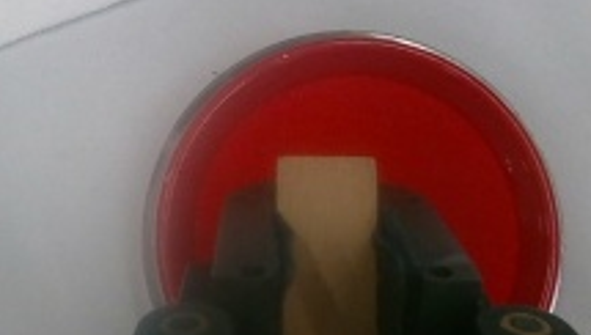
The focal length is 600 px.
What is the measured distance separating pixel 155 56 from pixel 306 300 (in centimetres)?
6.5

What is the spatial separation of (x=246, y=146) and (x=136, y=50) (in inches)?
1.34

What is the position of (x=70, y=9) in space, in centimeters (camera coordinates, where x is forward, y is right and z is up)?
(12.7, -4.8, 3.3)

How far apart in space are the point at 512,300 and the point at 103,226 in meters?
0.082

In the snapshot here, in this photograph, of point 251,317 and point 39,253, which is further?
point 39,253

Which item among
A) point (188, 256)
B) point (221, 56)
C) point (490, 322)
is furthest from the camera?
point (221, 56)

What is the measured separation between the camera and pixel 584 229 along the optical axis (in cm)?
13.2

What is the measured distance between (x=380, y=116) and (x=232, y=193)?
33 millimetres

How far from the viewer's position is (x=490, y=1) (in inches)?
5.47

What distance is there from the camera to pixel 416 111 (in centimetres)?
11.9

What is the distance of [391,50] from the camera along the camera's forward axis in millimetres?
118

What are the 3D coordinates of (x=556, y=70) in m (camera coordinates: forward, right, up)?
(0.138, 0.058, 0.022)

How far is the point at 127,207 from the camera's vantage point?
120 mm

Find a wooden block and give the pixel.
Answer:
(325, 270)

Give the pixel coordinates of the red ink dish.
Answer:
(474,163)

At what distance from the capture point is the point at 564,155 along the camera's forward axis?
5.28 inches

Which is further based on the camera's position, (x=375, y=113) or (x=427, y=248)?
(x=375, y=113)

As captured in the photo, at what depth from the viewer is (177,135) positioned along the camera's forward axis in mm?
110

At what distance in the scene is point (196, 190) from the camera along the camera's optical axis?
0.111 meters
